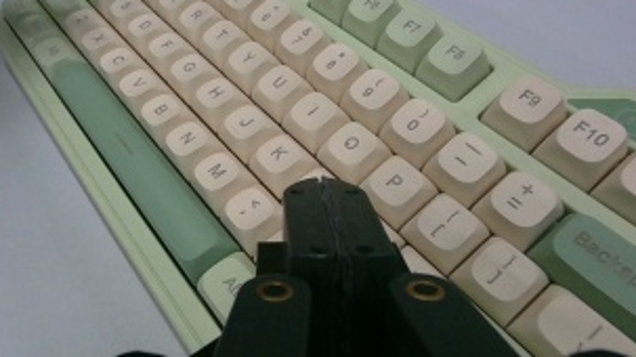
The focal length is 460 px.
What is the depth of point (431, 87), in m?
0.15
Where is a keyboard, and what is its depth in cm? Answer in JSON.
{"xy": [229, 70], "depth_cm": 17.5}
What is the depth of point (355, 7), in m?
0.17
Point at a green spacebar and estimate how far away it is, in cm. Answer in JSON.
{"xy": [189, 232], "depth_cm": 14.2}
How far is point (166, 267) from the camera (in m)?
0.14
